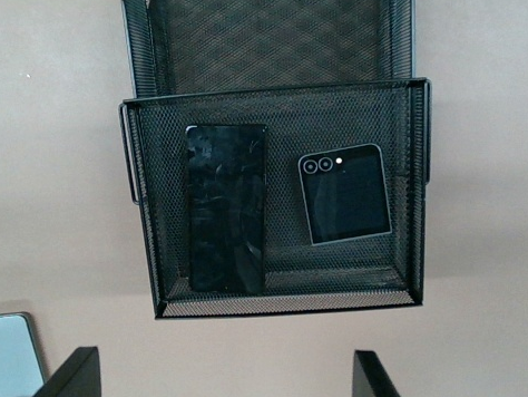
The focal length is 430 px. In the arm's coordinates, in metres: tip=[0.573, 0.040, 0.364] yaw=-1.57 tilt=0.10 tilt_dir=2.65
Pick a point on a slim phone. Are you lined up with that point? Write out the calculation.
Slim phone: at (226, 207)
Going straight down, the gripper lands at: (255, 219)
Gap right in the image ≈ -0.026 m
Gap up in the image ≈ 0.011 m
Image right, in the arm's axes = (cos(yaw), sin(yaw)) = (cos(-1.57), sin(-1.57)) = (0.001, -1.000)
Image up, in the arm's axes = (-sin(yaw), cos(yaw)) = (1.000, 0.001)
Move = gap right × image right + gap up × image up = -0.026 × (0.001, -1.000) + 0.011 × (1.000, 0.001) = (0.011, 0.026) m
Goal = tip + move = (0.573, 0.040) + (0.011, 0.026) = (0.584, 0.066) m
Distance to move = √(0.011² + 0.026²) = 0.028 m
Lined up (within 0.02 m)? 0.028 ≥ 0.02, so no
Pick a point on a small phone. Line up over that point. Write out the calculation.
Small phone: at (345, 194)
Going straight down, the gripper lands at: (255, 219)
Gap right in the image ≈ 0.079 m
Gap up in the image ≈ 0.023 m
Image right, in the arm's axes = (cos(yaw), sin(yaw)) = (cos(-1.57), sin(-1.57)) = (0.001, -1.000)
Image up, in the arm's axes = (-sin(yaw), cos(yaw)) = (1.000, 0.001)
Move = gap right × image right + gap up × image up = 0.079 × (0.001, -1.000) + 0.023 × (1.000, 0.001) = (0.023, -0.079) m
Goal = tip + move = (0.573, 0.040) + (0.023, -0.079) = (0.596, -0.039) m
Distance to move = √(0.023² + (-0.079)²) = 0.082 m
Lined up before moving (within 0.02 m)? 0.082 ≥ 0.02, so no
